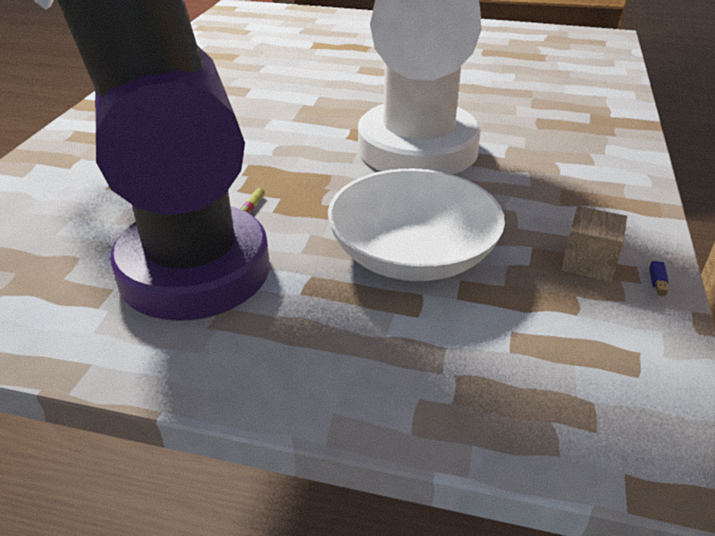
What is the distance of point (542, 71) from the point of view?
3.104ft

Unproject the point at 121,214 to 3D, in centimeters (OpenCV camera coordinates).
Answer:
(-23.4, -5.3, 64.9)

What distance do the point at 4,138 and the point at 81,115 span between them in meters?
1.79

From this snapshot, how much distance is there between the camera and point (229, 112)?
17.36 inches

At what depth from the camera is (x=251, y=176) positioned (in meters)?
0.71

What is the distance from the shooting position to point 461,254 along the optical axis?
588 mm

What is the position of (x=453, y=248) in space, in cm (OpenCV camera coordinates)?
(8.8, -1.8, 59.7)

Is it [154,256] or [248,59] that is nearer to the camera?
[154,256]

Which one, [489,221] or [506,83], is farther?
[506,83]

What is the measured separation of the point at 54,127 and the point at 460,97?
51.5 centimetres

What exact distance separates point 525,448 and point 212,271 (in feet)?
0.89

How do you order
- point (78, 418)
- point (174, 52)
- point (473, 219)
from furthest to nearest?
point (473, 219) > point (78, 418) > point (174, 52)

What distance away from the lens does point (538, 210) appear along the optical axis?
65.6cm

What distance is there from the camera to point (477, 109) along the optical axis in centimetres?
84.3

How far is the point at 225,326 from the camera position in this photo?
52.2 cm

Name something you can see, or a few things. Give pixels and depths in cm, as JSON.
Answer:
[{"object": "battery", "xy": [253, 200], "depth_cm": 65.2}, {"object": "bowl", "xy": [416, 223], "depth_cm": 62.9}, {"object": "block", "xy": [594, 243], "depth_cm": 55.1}, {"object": "plug", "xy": [659, 277], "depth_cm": 55.6}]

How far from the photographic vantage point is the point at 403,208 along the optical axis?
2.084ft

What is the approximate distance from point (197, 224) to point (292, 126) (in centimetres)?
33.4
